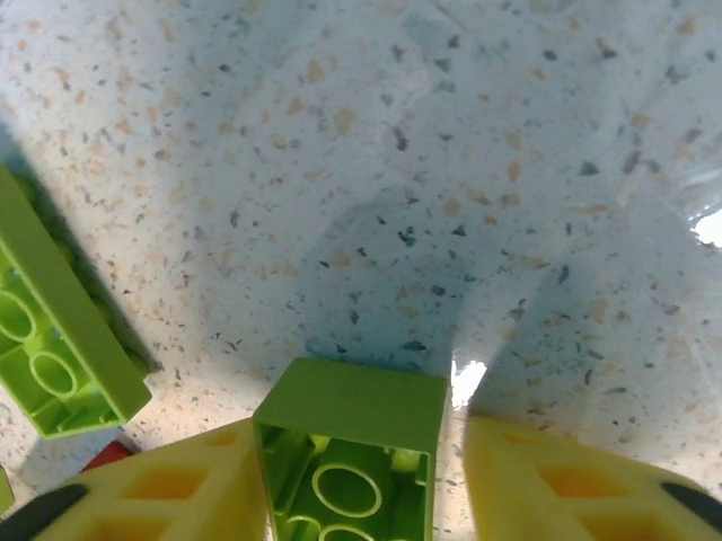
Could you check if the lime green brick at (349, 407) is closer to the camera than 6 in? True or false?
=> True
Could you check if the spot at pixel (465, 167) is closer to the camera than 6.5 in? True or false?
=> True
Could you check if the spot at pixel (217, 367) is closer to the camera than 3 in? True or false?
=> False
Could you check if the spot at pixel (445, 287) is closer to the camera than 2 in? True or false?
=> False
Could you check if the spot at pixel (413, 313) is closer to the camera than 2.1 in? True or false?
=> False
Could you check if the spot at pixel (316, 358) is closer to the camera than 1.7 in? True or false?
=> False
